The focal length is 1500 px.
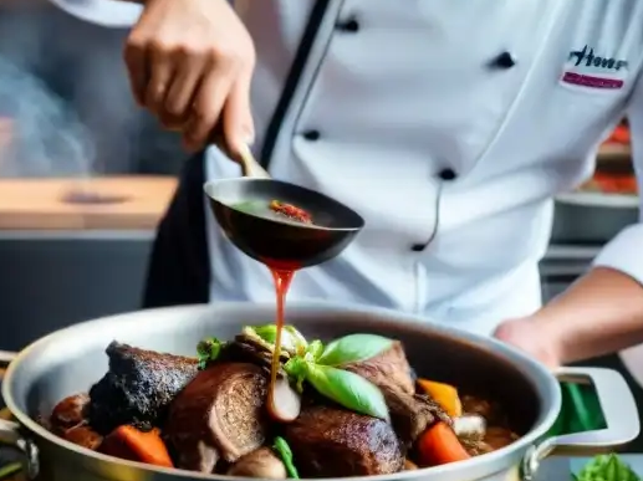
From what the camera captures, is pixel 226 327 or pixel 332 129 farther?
pixel 332 129

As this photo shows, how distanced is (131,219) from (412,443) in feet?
6.28

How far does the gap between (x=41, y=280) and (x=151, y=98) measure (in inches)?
70.3

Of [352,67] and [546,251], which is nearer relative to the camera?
[352,67]

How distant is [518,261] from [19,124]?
1794 millimetres

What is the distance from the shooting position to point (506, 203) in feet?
6.18

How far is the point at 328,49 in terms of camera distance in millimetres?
1819

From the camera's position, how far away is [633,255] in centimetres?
176

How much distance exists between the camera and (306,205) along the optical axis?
4.76ft

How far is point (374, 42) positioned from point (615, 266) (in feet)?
1.28

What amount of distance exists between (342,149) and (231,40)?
1.76ft

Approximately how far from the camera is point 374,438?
115 centimetres

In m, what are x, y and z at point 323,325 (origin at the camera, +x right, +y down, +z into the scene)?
(0.00, 0.08, 1.47)

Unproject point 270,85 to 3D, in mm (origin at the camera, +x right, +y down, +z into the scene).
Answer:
(-64, -193, 1876)

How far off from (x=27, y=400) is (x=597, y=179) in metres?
2.08

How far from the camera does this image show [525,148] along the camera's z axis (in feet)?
6.14

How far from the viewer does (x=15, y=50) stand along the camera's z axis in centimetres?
352

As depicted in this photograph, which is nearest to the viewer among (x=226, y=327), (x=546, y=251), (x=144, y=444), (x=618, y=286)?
(x=144, y=444)

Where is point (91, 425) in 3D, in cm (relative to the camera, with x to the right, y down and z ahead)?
(-19, 15, 123)

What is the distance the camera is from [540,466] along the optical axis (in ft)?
4.71

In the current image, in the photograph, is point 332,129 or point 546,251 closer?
point 332,129

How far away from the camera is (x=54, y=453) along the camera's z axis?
1.11 metres

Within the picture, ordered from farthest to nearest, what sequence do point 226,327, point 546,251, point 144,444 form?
point 546,251, point 226,327, point 144,444
